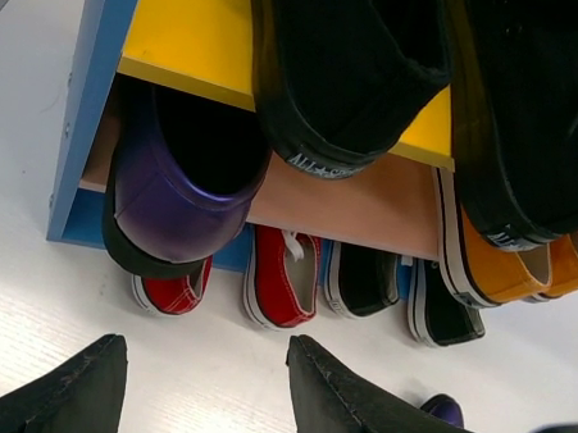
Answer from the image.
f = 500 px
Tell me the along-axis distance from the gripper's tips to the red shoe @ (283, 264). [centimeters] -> Estimated 22.2 centimeters.
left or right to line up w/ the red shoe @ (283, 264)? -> Right, judging by the image.
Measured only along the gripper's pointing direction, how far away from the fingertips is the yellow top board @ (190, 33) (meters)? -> Around 0.148 meters forward.
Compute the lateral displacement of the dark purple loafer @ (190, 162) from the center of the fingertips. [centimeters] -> 1.2 centimeters left to line up with the dark purple loafer @ (190, 162).
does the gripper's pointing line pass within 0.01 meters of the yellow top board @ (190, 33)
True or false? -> false
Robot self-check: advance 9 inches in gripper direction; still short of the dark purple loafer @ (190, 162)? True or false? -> false
